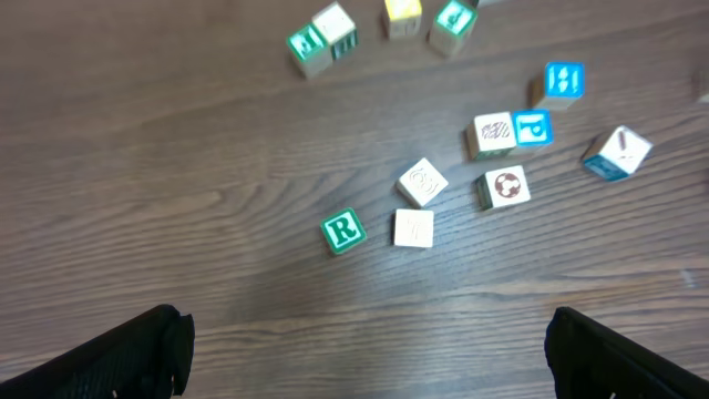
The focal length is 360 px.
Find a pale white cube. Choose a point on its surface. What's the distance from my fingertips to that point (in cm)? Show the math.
Where the fingertips would meet: at (351, 327), depth ≈ 9.5 cm
Pale white cube: at (422, 182), depth ≈ 29.7 cm
Forward = object depth - fingertip depth = 29.7 - 9.5 = 20.2 cm
Right of the fingertips ≈ 5.6 cm
Down from the fingertips ≈ -4.9 cm
Distance = sqrt(forward^2 + right^2 + down^2) = sqrt(20.2^2 + 5.6^2 + (-4.9)^2) = 21.5 cm
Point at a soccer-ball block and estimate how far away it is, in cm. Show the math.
Pixel: (503, 190)
Edge pixels: (498, 169), (506, 205)
Apparent size = sqrt((506 - 498)^2 + (205 - 169)^2) = 37 px
Real size ≈ 3.0 cm
Distance from the camera = focal length * real size / apparent size = 360 * 3.0 / 37 = 29.2 cm
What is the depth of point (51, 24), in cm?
37.9
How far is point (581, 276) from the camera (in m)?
0.306
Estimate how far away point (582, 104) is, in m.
0.330
